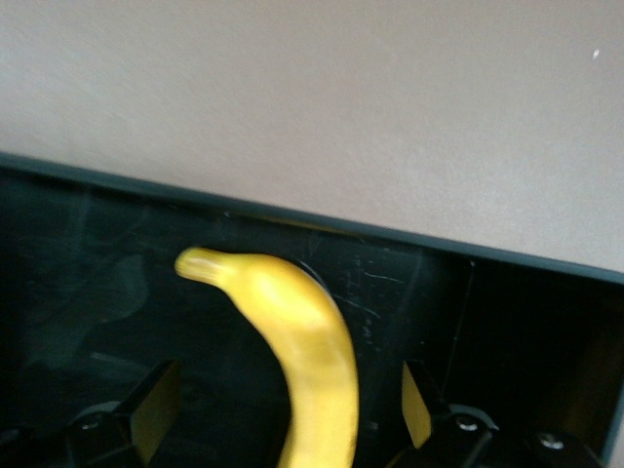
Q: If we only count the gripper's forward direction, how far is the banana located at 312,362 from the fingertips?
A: about 0.6 in
